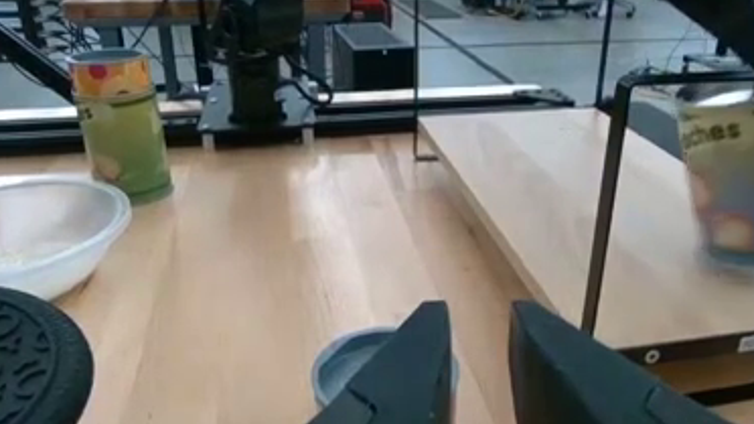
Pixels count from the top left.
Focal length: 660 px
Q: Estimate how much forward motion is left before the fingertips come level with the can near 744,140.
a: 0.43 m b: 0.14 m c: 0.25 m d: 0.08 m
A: c
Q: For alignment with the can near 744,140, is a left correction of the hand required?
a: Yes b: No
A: b
